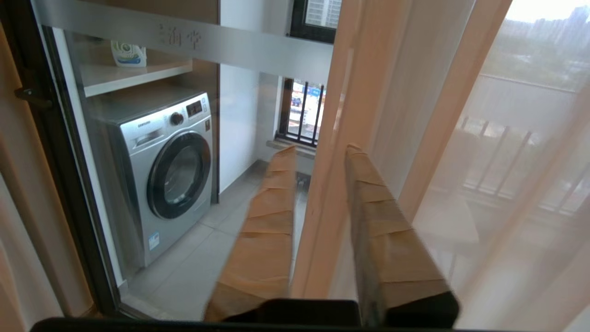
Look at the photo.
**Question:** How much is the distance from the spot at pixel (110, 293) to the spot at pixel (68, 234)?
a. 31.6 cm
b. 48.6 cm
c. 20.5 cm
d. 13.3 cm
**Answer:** a

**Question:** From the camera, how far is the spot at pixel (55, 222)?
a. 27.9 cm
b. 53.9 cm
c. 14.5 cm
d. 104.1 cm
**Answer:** d

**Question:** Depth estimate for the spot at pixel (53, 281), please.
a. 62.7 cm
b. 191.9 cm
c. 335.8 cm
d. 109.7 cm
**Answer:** d

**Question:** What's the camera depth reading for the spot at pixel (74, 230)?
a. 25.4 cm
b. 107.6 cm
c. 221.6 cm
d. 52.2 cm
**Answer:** b

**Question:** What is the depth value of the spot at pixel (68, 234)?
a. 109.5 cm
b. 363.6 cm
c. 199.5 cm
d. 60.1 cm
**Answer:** a

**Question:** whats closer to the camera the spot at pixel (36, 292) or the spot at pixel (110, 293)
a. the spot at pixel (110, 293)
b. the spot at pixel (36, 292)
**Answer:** b

